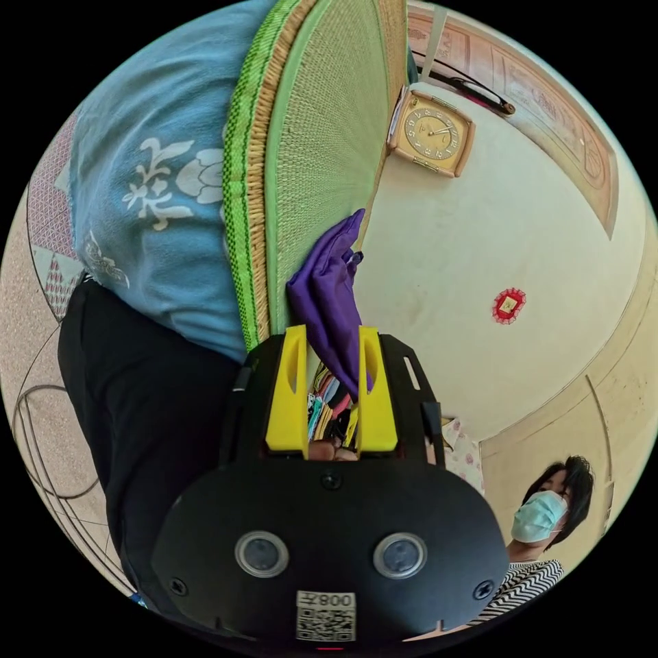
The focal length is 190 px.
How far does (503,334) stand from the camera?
1.237 meters

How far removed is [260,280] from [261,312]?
30 mm

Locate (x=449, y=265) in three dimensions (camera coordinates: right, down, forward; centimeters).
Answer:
(76.6, -45.4, 107.7)

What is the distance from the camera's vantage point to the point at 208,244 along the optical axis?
0.099 meters

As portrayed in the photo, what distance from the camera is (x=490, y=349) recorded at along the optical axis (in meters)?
1.364

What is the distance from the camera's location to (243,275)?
4.56 inches

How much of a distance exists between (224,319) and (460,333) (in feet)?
5.449

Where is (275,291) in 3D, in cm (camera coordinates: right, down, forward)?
(-5.2, -4.1, 17.3)

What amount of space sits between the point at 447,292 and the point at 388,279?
1.406 feet

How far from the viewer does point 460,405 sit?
1920 mm

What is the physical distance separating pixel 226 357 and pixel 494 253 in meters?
1.480

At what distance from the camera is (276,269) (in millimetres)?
157

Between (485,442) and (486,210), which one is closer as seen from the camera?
(486,210)

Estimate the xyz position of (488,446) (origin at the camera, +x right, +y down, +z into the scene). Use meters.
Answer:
(2.611, 1.851, 2.241)

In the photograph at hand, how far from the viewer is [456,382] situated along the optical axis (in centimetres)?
170.3

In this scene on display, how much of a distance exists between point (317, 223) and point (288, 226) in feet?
0.374

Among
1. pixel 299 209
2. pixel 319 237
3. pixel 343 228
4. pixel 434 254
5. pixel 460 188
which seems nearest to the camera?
pixel 299 209

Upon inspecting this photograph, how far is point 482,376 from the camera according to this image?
5.142 feet

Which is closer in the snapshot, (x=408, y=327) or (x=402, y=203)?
(x=402, y=203)

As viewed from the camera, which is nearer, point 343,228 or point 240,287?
point 240,287

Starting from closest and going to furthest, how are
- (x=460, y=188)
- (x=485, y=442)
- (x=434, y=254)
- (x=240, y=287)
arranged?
1. (x=240, y=287)
2. (x=460, y=188)
3. (x=434, y=254)
4. (x=485, y=442)

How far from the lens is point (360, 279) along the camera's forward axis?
1310 millimetres

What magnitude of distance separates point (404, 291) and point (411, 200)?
24.03 inches
